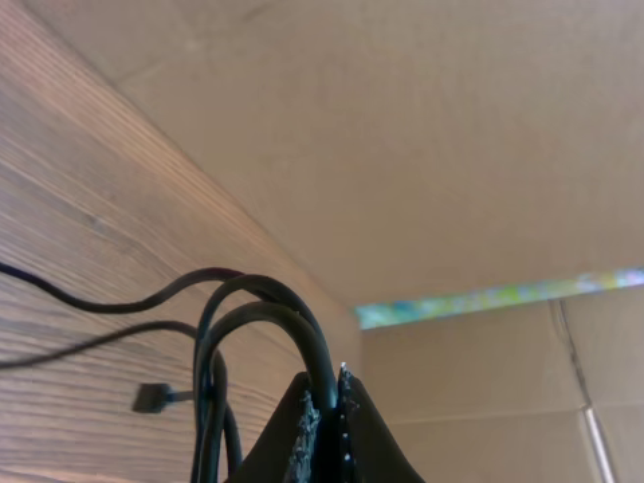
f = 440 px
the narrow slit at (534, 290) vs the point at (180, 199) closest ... the point at (180, 199)
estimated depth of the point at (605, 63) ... 44.1 cm
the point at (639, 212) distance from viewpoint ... 64.2 cm
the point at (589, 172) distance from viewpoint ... 57.4 cm
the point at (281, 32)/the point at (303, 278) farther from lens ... the point at (303, 278)
